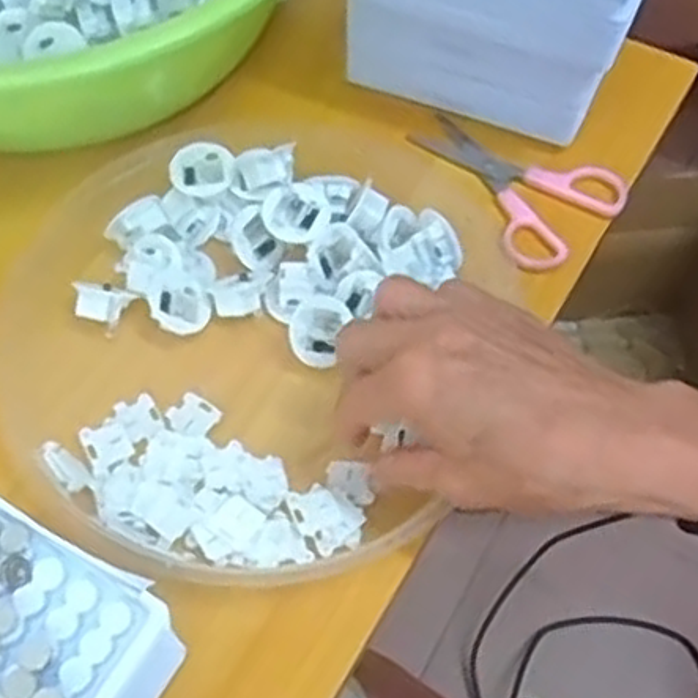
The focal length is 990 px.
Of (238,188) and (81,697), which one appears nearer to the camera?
(81,697)

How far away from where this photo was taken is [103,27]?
1.620 ft

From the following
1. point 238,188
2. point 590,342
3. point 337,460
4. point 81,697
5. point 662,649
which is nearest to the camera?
point 81,697

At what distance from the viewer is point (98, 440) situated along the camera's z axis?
0.437 meters

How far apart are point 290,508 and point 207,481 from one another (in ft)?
0.129

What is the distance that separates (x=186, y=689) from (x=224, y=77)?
333 mm

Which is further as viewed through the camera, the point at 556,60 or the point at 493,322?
the point at 556,60

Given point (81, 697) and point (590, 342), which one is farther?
point (590, 342)

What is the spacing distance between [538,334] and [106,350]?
211 mm

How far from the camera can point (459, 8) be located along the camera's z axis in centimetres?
46.9

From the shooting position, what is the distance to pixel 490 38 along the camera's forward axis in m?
0.478

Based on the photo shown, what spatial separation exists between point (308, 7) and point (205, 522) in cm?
32.8

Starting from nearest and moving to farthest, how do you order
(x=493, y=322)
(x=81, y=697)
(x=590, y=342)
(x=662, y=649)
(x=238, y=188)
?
1. (x=81, y=697)
2. (x=493, y=322)
3. (x=238, y=188)
4. (x=662, y=649)
5. (x=590, y=342)

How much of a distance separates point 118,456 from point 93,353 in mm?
62

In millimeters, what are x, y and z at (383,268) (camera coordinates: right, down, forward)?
(16, -37, 462)

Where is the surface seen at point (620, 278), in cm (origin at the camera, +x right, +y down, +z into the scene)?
(27.5, -7.2, 103.4)

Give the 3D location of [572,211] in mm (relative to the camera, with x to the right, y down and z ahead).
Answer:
(113, -70, 514)

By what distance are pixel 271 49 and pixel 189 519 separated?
29.4 cm

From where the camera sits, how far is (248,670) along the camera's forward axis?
39.6 cm

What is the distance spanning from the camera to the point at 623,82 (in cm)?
60.5

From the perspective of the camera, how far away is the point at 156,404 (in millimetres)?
453

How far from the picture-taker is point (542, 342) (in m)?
0.368

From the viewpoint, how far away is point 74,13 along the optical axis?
484mm
